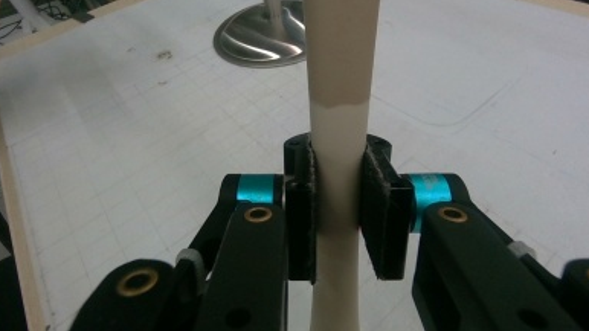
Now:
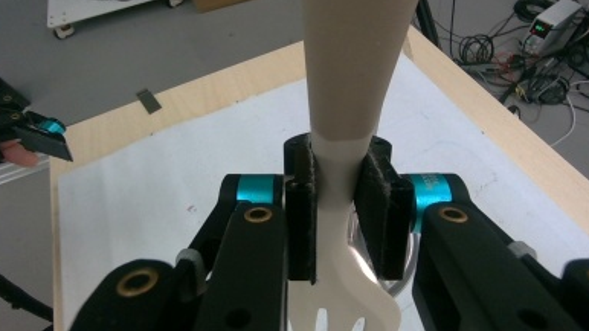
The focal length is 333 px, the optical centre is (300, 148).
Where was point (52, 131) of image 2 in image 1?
out of view
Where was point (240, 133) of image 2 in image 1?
[171, 5]
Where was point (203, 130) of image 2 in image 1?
[136, 11]
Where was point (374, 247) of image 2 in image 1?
on the gripper
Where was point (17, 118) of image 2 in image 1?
out of view
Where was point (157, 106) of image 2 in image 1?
[90, 15]
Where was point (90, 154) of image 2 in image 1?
[24, 51]
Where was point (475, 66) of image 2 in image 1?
hidden
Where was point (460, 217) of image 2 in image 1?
on the gripper
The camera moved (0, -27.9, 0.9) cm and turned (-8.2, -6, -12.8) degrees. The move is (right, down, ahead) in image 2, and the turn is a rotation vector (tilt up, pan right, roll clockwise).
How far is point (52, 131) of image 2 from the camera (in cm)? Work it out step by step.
In image 1: out of view, so can't triangulate
Estimated depth ≈ 25.4 cm
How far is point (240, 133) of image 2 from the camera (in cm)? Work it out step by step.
In image 1: (171, 5)
Lens distortion: small
Corrected for the turn = (171, 5) rotated by (8.2, 6, 12.8) degrees = (242, -73)
Disparity in y = -73 - 133 = -206 px
Pixels from centre = -73 - 148 = -221 px
Depth = (focal length · move down - pixels from centre · move ahead) / disparity = (333 · (-27.9) - (-221) · 0.9) / (-206) = (-9290.7 - (-198.9)) / (-206) = -9091.8 / (-206) = 44.1 cm
